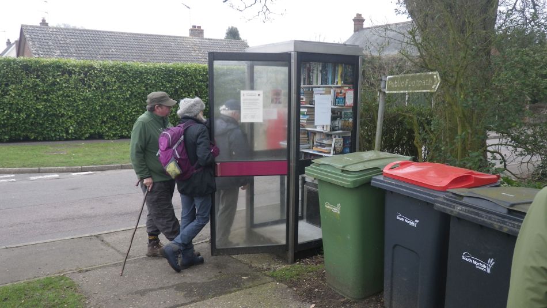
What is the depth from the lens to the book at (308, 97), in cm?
469.7
